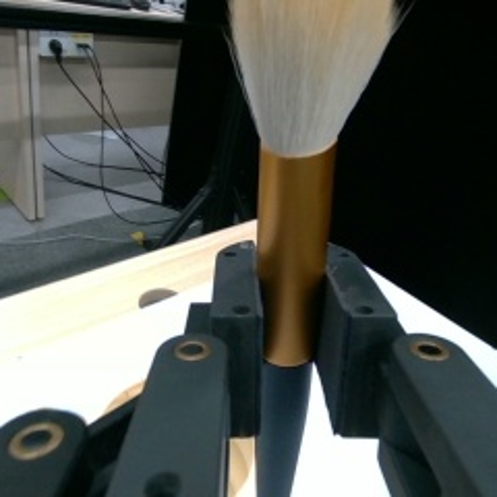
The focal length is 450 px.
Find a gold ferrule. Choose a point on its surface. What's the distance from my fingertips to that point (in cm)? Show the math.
Where the fingertips would meet: pixel (284, 278), depth ≈ 11.4 cm
Gold ferrule: pixel (297, 179), depth ≈ 8.2 cm
Forward = object depth − fingertip depth = 8.2 − 11.4 = -3.2 cm
Right of the fingertips ≈ 0.0 cm
Down from the fingertips ≈ -2.0 cm
Straight-line distance = √(forward² + right² + down²) = √((-3.2)² + 0.0² + (-2.0)²) = 3.8 cm
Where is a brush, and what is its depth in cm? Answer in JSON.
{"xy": [309, 44], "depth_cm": 7.0}
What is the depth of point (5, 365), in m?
0.346
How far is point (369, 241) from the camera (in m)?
1.161
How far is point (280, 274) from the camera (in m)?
0.089
